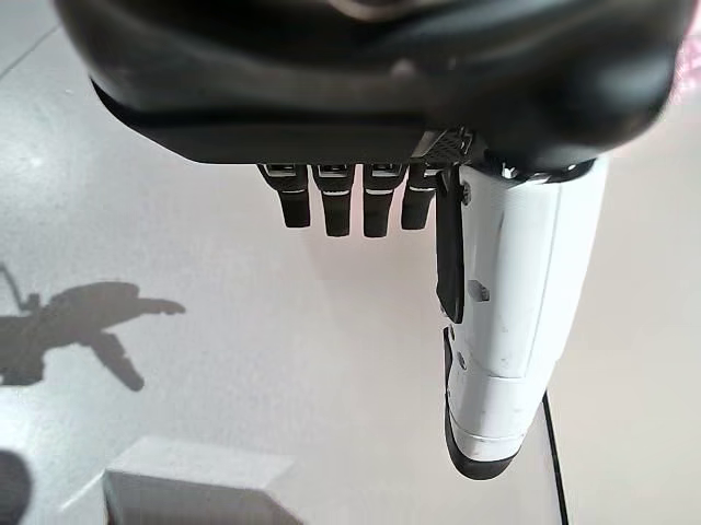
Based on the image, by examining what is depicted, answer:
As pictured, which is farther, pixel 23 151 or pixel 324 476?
pixel 324 476

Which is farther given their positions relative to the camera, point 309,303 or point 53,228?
point 309,303

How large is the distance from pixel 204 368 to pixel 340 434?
365 mm

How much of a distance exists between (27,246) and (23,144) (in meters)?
0.158

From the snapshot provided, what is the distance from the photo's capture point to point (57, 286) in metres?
0.530

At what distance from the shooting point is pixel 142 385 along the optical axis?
582 mm

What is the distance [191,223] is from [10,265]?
26.2cm

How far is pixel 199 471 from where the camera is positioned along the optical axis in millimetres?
616

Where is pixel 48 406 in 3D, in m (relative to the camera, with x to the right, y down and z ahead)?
(-0.441, 0.211, 0.497)

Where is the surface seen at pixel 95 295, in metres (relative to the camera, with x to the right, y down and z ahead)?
(-0.419, 0.061, 0.560)

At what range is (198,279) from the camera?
673mm

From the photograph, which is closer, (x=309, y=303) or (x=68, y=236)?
(x=68, y=236)

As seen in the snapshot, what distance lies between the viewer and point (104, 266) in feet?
1.886

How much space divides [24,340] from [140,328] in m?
0.144

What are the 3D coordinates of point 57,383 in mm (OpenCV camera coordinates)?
(-437, 183, 509)

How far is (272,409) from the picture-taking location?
0.727 meters

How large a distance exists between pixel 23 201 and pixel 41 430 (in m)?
0.329

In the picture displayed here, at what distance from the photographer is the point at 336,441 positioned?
0.818 metres

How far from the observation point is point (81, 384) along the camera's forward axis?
1.732 ft

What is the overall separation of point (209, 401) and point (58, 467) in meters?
0.217

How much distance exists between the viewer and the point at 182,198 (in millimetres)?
678
